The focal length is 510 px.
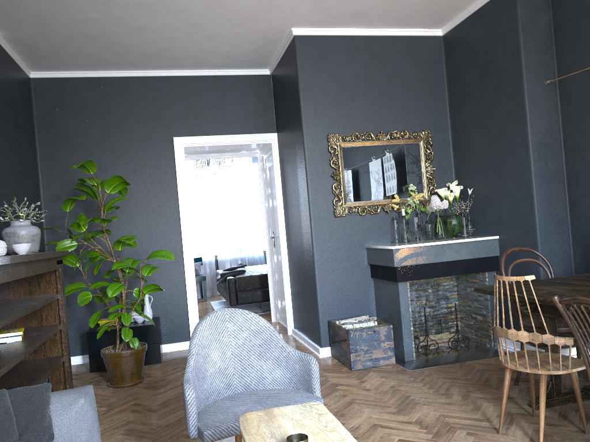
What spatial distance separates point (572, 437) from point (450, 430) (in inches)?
23.6

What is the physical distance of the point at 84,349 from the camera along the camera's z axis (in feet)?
17.2

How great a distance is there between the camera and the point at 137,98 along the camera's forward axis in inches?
214

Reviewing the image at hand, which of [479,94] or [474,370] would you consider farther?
[479,94]

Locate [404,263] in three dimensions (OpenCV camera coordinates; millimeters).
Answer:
(906, 282, 4219)

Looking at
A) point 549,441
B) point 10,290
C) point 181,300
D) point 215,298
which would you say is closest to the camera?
point 549,441

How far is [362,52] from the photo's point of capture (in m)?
4.81

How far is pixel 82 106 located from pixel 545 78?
437 centimetres

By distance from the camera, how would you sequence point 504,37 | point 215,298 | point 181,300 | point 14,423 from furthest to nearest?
point 215,298 > point 181,300 > point 504,37 > point 14,423

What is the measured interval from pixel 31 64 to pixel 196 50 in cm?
161

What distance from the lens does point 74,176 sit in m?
5.27

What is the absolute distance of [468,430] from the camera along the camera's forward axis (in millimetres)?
2798

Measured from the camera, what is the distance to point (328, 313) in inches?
184

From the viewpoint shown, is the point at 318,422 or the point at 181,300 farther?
the point at 181,300

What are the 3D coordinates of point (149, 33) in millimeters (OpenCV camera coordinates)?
(-1270, -1714, 4461)

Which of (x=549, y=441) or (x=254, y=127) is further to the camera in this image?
(x=254, y=127)

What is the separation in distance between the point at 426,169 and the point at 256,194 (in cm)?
619

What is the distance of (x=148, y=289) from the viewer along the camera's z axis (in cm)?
431

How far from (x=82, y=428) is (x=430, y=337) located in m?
3.25

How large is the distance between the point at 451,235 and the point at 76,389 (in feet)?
11.6

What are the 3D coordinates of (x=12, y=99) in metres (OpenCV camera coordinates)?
(-2.50, -1.15, 4.52)

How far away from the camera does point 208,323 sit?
8.09 feet

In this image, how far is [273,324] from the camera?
6452 mm
